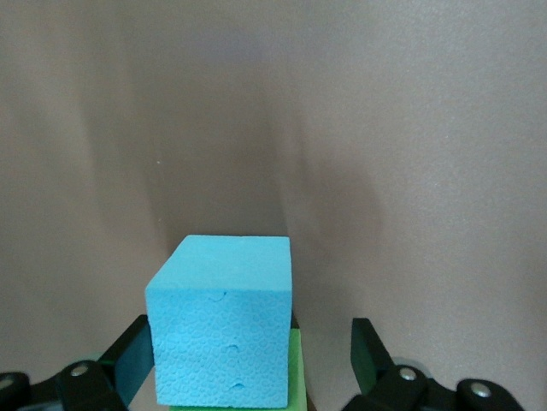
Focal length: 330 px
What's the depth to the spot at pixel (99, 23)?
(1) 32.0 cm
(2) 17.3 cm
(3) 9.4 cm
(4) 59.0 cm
2
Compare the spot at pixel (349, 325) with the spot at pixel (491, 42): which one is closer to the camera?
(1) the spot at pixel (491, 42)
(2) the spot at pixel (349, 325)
1
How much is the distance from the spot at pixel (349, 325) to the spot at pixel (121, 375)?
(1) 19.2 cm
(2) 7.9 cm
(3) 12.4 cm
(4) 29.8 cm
3
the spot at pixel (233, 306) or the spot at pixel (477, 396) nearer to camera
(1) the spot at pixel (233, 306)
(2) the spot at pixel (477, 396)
2
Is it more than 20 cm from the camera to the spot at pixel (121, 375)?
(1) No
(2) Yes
1
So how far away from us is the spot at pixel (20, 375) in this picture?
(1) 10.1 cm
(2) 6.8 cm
1
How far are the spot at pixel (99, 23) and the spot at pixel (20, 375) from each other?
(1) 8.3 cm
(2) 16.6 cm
2
